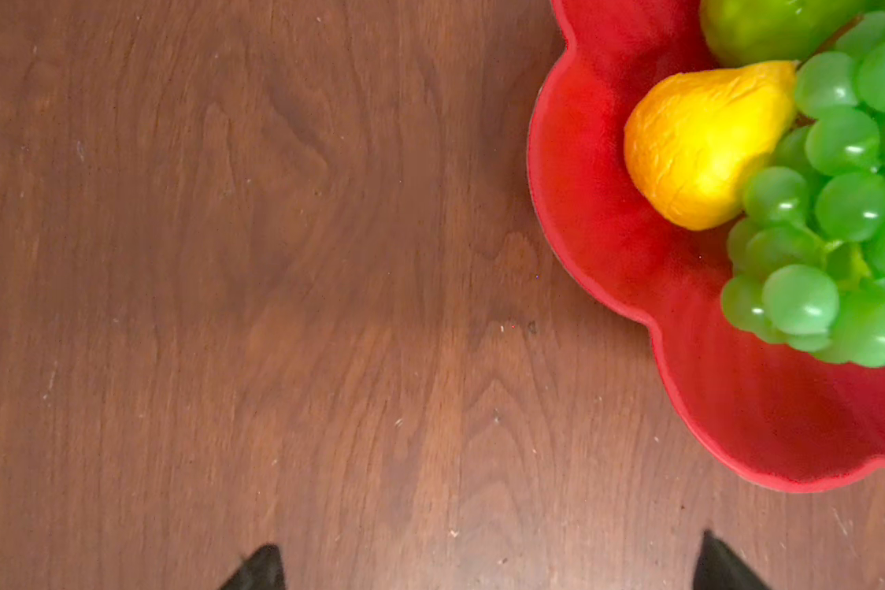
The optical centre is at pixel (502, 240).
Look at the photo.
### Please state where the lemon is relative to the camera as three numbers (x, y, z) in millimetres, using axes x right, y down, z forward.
(70, -40, 174)

